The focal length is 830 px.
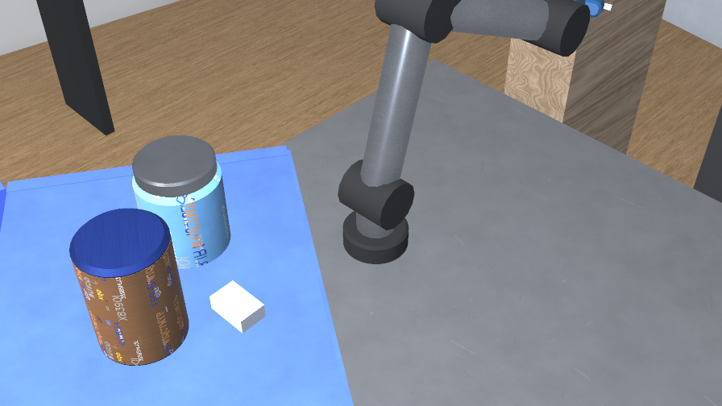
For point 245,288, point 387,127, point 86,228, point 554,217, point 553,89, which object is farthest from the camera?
point 553,89

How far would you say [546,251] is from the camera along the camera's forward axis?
3.879 feet

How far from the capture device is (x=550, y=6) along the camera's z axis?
41.99 inches

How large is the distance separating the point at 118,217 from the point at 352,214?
1.899 feet

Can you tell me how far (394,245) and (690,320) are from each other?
400 mm

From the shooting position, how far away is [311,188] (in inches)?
50.74

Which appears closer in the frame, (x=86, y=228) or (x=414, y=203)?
(x=86, y=228)

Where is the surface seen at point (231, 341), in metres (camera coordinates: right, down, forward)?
(-0.107, 0.115, 0.686)

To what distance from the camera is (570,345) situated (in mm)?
1055

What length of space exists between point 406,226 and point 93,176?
472 mm

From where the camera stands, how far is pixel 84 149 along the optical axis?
279.5 cm

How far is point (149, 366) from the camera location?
26.27 inches

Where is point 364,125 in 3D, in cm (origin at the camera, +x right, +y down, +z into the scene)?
(0.6, -13.2, 141.2)

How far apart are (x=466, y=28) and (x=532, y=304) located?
1.222ft

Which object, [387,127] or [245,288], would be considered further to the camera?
[387,127]

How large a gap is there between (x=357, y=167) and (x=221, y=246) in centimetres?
40.1

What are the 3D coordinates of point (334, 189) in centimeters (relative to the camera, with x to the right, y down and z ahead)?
(-4.2, -2.1, 128.6)

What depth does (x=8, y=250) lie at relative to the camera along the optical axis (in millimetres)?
767

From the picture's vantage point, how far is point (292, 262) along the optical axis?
0.755 metres

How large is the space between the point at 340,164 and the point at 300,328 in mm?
657

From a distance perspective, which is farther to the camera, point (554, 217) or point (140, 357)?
point (554, 217)

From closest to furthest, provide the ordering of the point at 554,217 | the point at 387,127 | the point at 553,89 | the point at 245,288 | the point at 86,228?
the point at 86,228
the point at 245,288
the point at 387,127
the point at 554,217
the point at 553,89

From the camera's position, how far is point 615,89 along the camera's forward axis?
202.1cm
